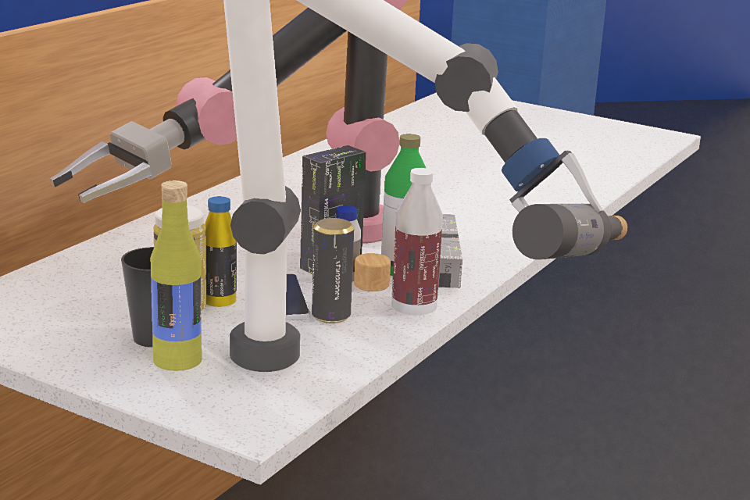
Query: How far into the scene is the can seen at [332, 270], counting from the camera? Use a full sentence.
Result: The camera sees the can seen at [332, 270] at a depth of 1.65 m.
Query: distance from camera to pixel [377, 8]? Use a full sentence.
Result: Pixel [377, 8] has a depth from the camera of 1.44 m.
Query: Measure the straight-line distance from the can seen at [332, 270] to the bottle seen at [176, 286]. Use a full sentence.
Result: The distance from the can seen at [332, 270] to the bottle seen at [176, 286] is 0.24 m.
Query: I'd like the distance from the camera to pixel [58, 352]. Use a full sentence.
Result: The distance from the camera to pixel [58, 352] is 1.57 m.
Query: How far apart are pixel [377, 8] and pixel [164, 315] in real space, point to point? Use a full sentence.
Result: Going straight from pixel [377, 8] to pixel [164, 315] covers 0.45 m.
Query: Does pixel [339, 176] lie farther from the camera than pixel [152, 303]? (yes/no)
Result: yes
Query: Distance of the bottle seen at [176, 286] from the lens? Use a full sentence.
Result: The camera is separated from the bottle seen at [176, 286] by 1.50 m.
